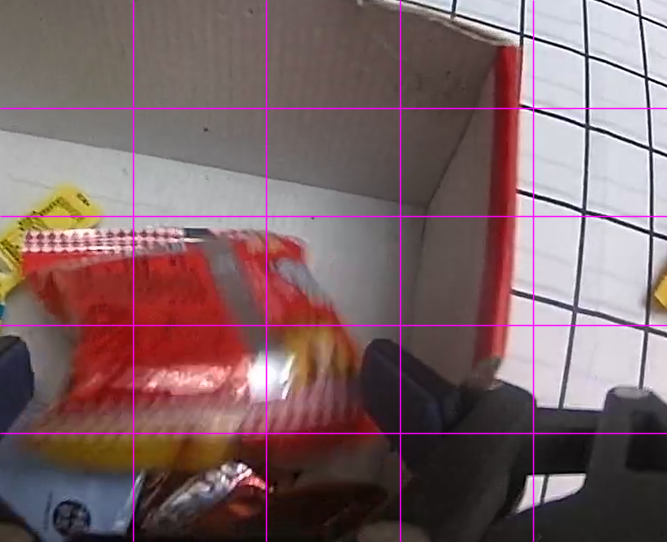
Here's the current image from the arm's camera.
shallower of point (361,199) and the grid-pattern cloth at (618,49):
point (361,199)
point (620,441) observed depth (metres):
0.083
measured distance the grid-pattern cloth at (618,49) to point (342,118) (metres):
0.199
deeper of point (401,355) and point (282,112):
point (282,112)
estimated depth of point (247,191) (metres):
0.271
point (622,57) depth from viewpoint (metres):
0.331
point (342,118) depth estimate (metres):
0.229
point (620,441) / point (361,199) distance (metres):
0.201
